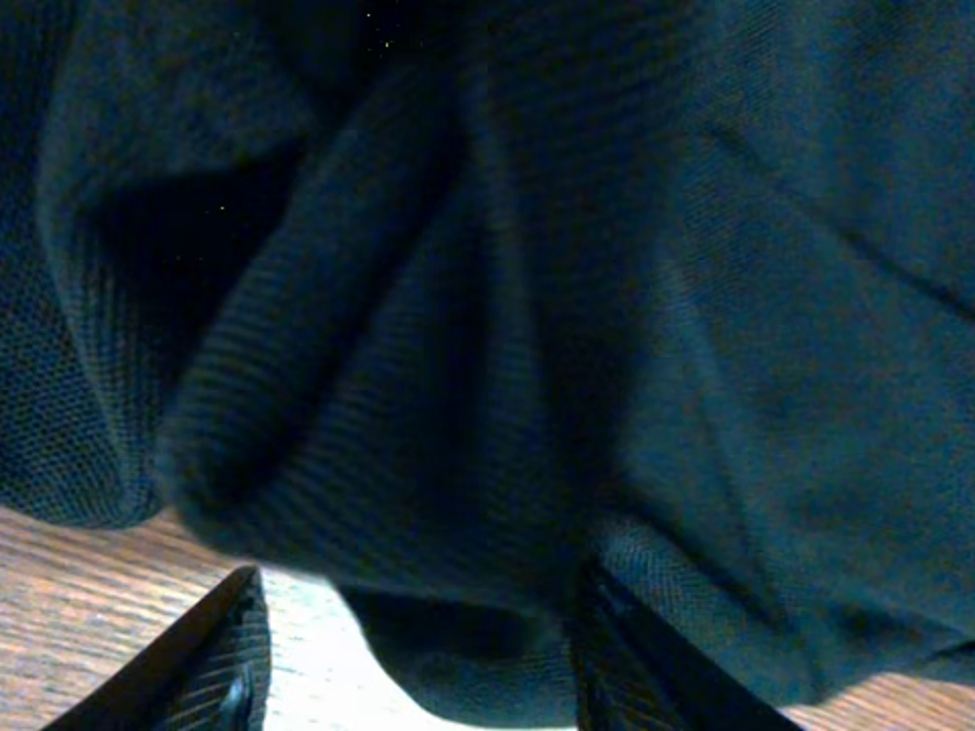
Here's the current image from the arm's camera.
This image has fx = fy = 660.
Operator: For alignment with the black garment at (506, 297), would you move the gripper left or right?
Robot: Right.
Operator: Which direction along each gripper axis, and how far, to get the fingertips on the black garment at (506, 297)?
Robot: Right: 1.3 cm, up: 3.7 cm, forward: 2.5 cm.
